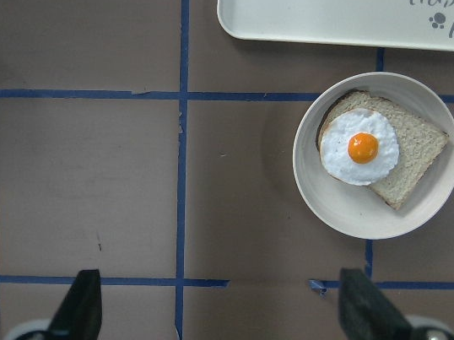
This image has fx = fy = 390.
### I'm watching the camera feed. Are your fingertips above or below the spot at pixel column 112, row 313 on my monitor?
Above

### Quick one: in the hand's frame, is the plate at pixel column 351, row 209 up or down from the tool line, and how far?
Down 6.7 cm

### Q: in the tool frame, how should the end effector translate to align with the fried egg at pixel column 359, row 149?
Right 18.5 cm and up 1.2 cm

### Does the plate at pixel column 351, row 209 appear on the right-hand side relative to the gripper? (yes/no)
Yes

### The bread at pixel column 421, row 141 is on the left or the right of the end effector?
Right

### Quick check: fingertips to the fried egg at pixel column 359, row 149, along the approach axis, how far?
About 29.6 cm

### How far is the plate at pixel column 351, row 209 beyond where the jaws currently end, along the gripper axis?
About 32.3 cm

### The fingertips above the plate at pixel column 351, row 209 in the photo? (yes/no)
No

